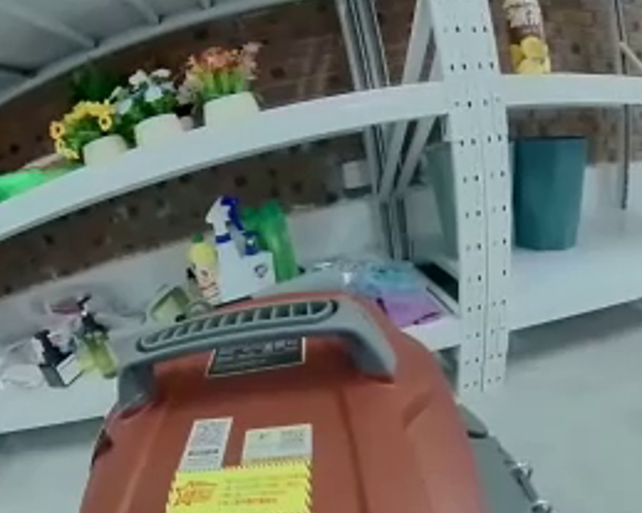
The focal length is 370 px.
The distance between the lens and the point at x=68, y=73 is 105.3 cm.
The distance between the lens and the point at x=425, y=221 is 127.2 cm.
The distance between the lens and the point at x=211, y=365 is 20.5 cm.
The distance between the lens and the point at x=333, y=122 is 59.9 cm.
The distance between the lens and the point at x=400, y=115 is 60.7 cm.
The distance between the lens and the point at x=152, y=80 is 76.6 cm.
